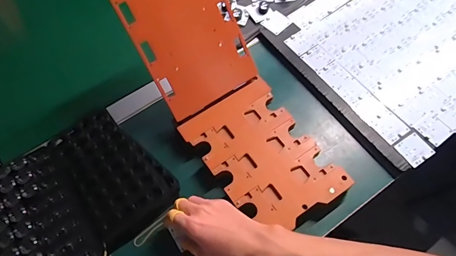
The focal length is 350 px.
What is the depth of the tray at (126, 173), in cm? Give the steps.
Endpoints: (78, 121), (148, 225)
True size ≈ 19.5 cm
Size in pixels = √((148 − 78)² + (225 − 121)²) = 125 px
Distance from the camera = focal length × true size / size in pixels = 350 × 19.5 / 125 = 54.6 cm
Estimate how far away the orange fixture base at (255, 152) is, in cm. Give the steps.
Endpoints: (205, 109), (295, 227)
True size ≈ 23.7 cm
Size in pixels = √((295 − 205)² + (227 − 109)²) = 148 px
Distance from the camera = focal length × true size / size in pixels = 350 × 23.7 / 148 = 56.0 cm
